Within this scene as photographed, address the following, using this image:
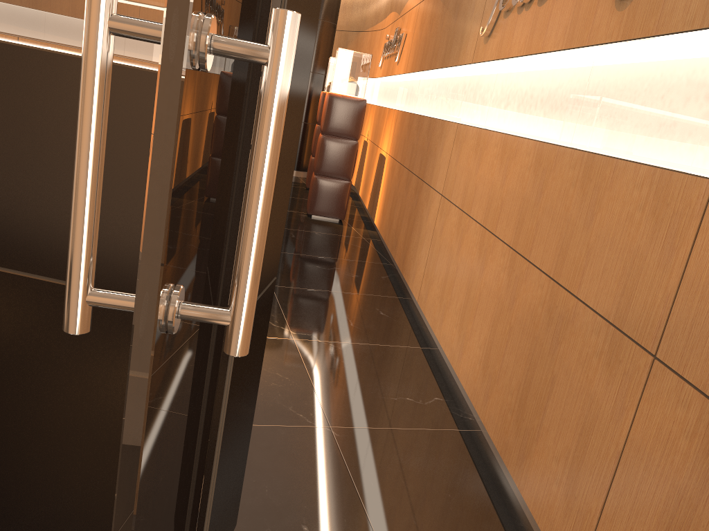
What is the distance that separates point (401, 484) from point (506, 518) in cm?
43

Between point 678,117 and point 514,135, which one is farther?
point 514,135

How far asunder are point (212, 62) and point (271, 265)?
1166mm

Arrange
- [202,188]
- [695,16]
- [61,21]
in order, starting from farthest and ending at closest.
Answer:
[695,16] → [61,21] → [202,188]

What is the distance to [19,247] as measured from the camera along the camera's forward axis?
56.8 inches

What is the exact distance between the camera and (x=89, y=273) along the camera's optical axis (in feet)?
1.84

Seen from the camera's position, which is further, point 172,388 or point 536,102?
point 536,102

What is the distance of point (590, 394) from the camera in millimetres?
2051

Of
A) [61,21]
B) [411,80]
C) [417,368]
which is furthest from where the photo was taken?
[411,80]

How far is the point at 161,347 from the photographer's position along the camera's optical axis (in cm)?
56

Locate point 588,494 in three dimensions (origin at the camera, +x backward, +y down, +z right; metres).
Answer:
(-1.97, 0.74, 0.75)

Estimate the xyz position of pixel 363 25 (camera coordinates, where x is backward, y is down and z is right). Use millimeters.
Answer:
(-10456, -4085, 159)

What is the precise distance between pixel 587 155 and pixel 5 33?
1930 mm

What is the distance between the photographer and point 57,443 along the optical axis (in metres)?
1.56

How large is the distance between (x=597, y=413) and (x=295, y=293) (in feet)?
9.59

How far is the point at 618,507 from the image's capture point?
1.81 m

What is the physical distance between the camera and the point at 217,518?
1689 millimetres

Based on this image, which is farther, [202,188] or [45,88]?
[45,88]

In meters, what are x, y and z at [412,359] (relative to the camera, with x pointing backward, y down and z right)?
(-3.83, 0.59, 0.36)

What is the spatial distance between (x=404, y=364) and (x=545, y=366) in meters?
1.40

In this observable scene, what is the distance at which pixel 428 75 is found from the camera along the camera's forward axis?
562 cm

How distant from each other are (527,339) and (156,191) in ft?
7.65

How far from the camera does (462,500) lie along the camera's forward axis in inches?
98.5
